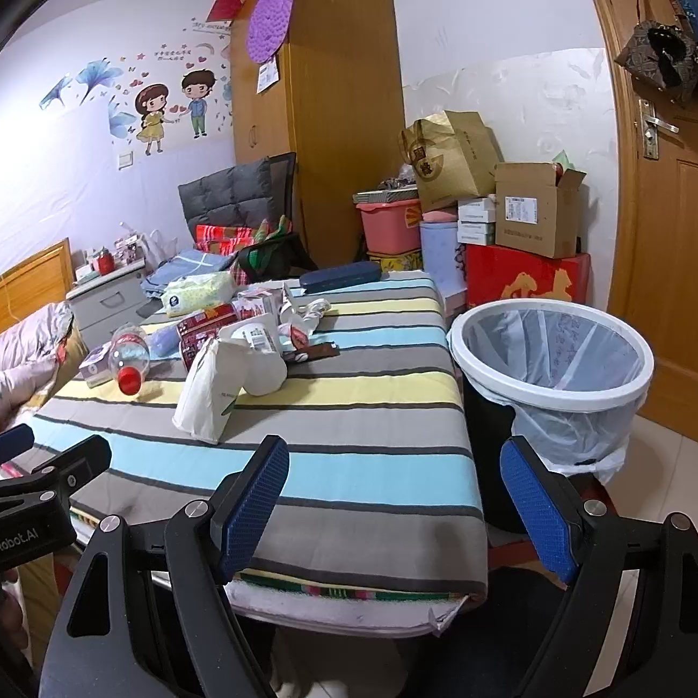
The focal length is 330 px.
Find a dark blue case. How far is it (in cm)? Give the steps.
Pixel: (362, 272)
Edges: (300, 285), (380, 268)
Size in the image = sqrt((380 - 300)^2 + (285 - 268)^2) = 82 px
Physical size: about 14.2 cm
Distance = focal length * physical size / size in the image = 330 * 14.2 / 82 = 57.1 cm
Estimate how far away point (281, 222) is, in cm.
90.5
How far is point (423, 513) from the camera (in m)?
0.175
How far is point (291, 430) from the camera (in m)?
0.246
